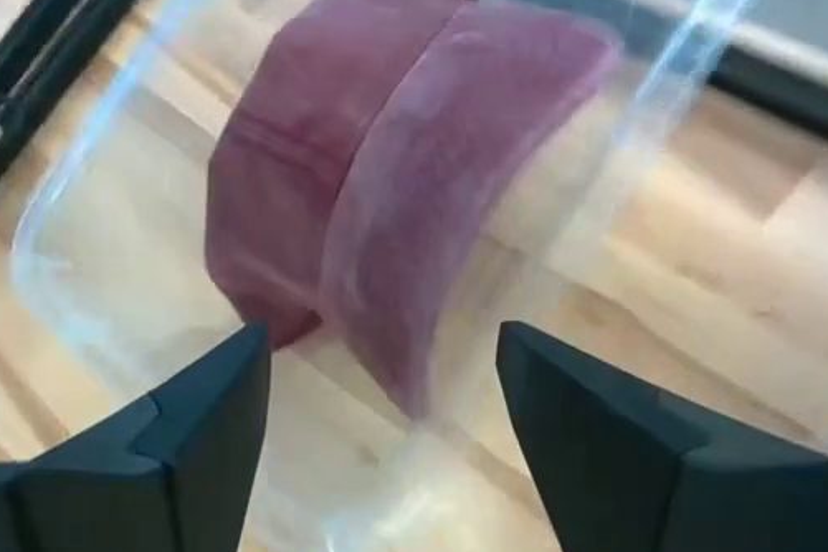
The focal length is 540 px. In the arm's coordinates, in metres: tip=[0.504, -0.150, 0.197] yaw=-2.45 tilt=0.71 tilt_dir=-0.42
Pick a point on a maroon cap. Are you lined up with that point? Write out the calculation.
Maroon cap: at (415, 180)
Spot straight below the gripper: (493, 387)
Offset right in the picture ≈ -0.005 m
Offset up in the picture ≈ 0.057 m
Picture right, in the arm's axes = (cos(yaw), sin(yaw)) = (cos(-2.45), sin(-2.45)) = (-0.770, -0.638)
Picture up, in the arm's axes = (-sin(yaw), cos(yaw)) = (0.638, -0.770)
Move = offset right × picture right + offset up × picture up = -0.005 × (-0.770, -0.638) + 0.057 × (0.638, -0.770) = (0.040, -0.041) m
Target = tip + move = (0.504, -0.150) + (0.040, -0.041) = (0.544, -0.191) m
Distance to move = √(0.040² + (-0.041)²) = 0.057 m
Lined up (within 0.02 m)? 0.057 ≥ 0.02, so no
